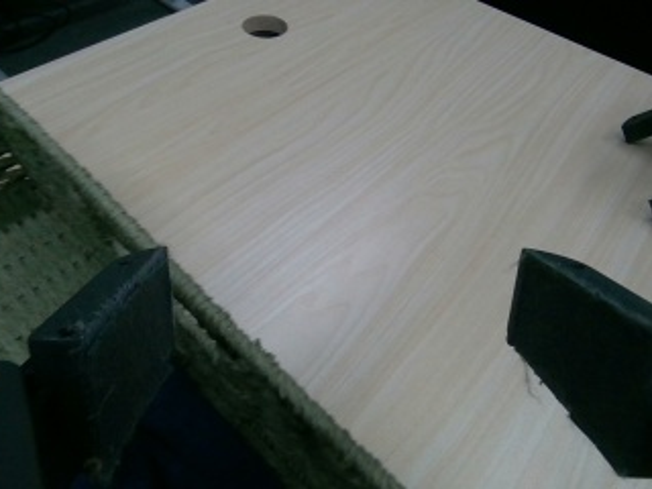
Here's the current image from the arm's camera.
What's the distance from my viewpoint to the surface at column 119, row 90?
=> 0.388 m.
Need depth of the surface at column 610, row 373 from the camera.
=> 0.073 m.
Ranking the surface at column 115, row 347 and the surface at column 583, row 208 by distance from the camera, which comes out farther?
=> The surface at column 583, row 208.
